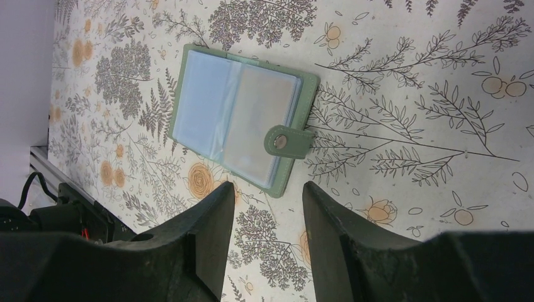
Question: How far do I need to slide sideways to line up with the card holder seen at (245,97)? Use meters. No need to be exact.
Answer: About 0.02 m to the left.

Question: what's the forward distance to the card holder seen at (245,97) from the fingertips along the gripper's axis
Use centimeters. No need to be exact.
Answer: Approx. 11 cm.

